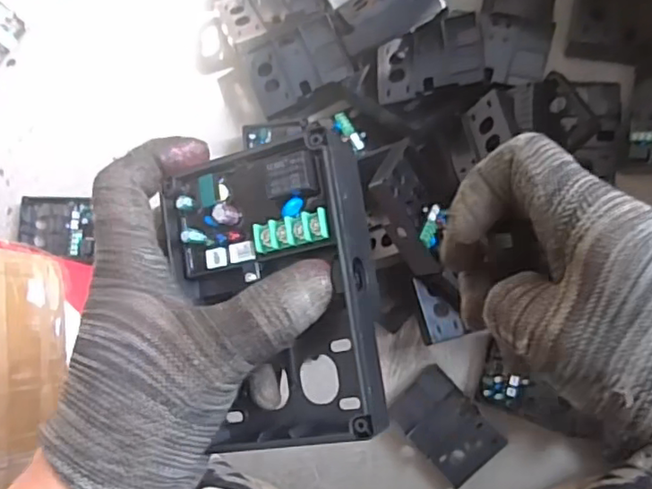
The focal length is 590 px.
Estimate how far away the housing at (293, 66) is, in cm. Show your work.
Endpoints: (250, 89), (344, 46)
True size ≈ 13.2 cm
Size in the image = sqrt((344 - 250)^2 + (89 - 46)^2) = 103 px
Distance = focal length * true size / size in the image = 590 * 13.2 / 103 = 75.6 cm
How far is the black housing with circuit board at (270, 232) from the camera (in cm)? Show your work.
Endpoints: (251, 148), (300, 446)
True size ≈ 13.0 cm
Size in the image = sqrt((300 - 251)^2 + (446 - 148)^2) = 302 px
Distance = focal length * true size / size in the image = 590 * 13.0 / 302 = 25.4 cm
